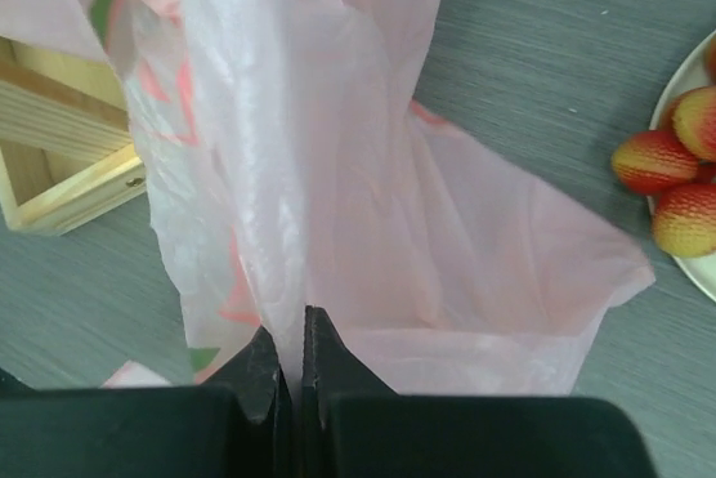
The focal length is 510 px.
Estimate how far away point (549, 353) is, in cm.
30.5
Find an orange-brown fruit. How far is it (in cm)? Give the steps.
Location: (688, 209)
Edges: (687, 184), (687, 257)
Size in the image = 257 - 184 = 73 px
Actual size ≈ 3.7 cm
Distance = focal length · actual size / size in the image = 510 · 3.7 / 73 = 25.8 cm
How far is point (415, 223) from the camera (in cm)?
29.3
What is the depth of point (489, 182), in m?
0.310
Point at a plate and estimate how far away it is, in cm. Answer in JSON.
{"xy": [690, 75], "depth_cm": 29.3}
